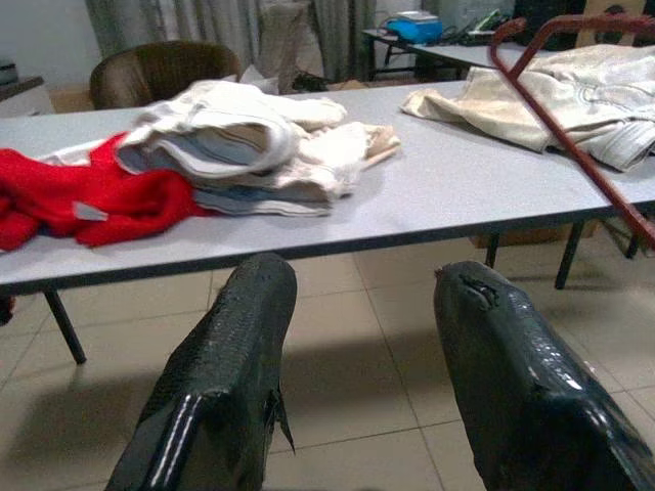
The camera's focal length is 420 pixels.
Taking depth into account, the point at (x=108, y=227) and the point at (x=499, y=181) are 440 mm apart.
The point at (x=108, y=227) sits 408 mm from the camera.
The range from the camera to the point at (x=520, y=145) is 615 mm.
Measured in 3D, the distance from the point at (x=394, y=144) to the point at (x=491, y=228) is 213 mm.
